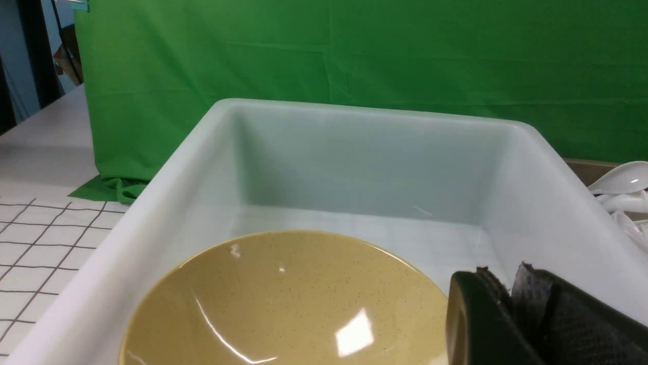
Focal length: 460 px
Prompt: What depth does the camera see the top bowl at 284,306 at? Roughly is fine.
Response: approx. 389 mm

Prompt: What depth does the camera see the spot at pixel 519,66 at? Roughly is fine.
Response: approx. 601 mm

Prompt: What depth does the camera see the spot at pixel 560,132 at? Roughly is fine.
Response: approx. 643 mm

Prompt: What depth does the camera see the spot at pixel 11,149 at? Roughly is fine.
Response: approx. 770 mm

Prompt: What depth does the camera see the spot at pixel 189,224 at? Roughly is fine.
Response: approx. 447 mm

